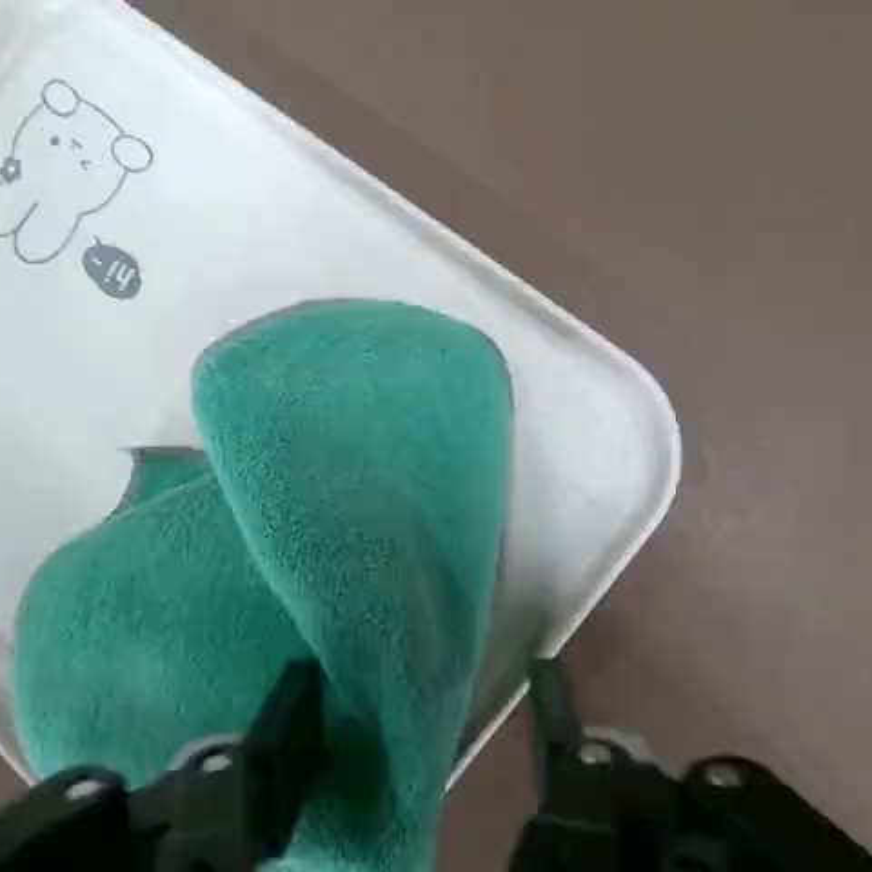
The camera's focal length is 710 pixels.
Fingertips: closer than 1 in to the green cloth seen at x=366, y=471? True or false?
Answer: false
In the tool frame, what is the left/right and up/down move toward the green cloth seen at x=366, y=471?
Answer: left 0.6 in / up 1.8 in
